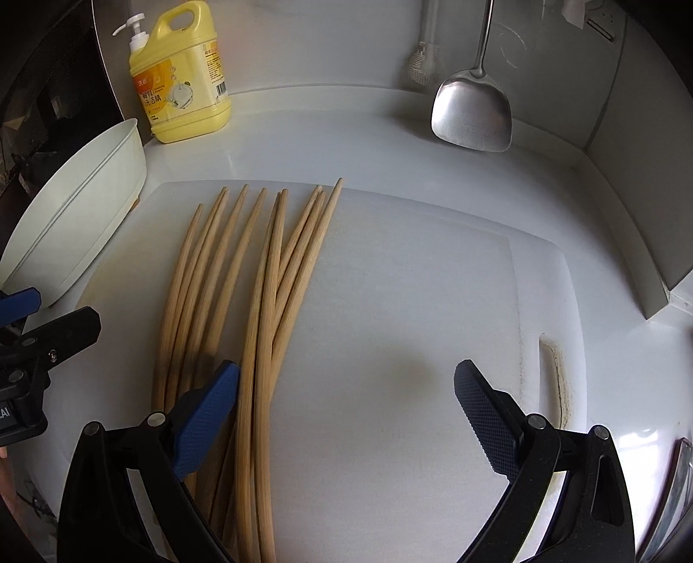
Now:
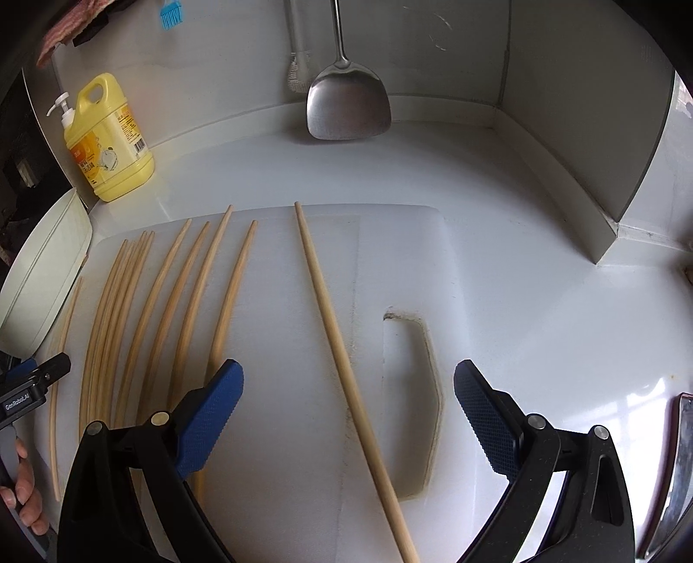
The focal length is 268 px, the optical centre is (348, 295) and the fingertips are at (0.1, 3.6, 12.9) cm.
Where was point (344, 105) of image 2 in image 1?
[471, 114]
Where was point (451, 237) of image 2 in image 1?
[570, 276]
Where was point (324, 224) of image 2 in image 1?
[482, 238]
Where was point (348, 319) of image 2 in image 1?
[516, 339]
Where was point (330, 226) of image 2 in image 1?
[488, 242]
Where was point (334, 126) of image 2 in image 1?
[457, 131]
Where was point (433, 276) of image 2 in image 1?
[564, 310]
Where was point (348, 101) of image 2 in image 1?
[476, 111]
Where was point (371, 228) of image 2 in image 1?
[519, 252]
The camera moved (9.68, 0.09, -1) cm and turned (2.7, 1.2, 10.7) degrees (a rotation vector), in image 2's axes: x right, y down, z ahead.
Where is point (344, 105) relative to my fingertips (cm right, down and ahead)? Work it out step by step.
Same point in image 1: (471, 114)
Lens distortion: too large to triangulate
Estimated depth ≈ 23.8 cm
Right of the camera ≈ -0.5 cm
Down from the camera ≈ -20.7 cm
From the fingertips = (right, down, depth) - fingertips = (-0.5, -20.7, 23.8) - (0.1, 3.6, 12.9) = (-0.6, -24.3, 10.9) cm
Between the fingers? no
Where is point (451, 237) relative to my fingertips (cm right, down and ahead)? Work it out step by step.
Same point in image 1: (570, 276)
Lens distortion: too large to triangulate
Estimated depth ≈ 18.0 cm
Right of the camera ≈ 7.5 cm
Down from the camera ≈ -4.2 cm
From the fingertips = (right, down, depth) - fingertips = (7.5, -4.2, 18.0) - (0.1, 3.6, 12.9) = (7.4, -7.8, 5.1) cm
Between the fingers? no
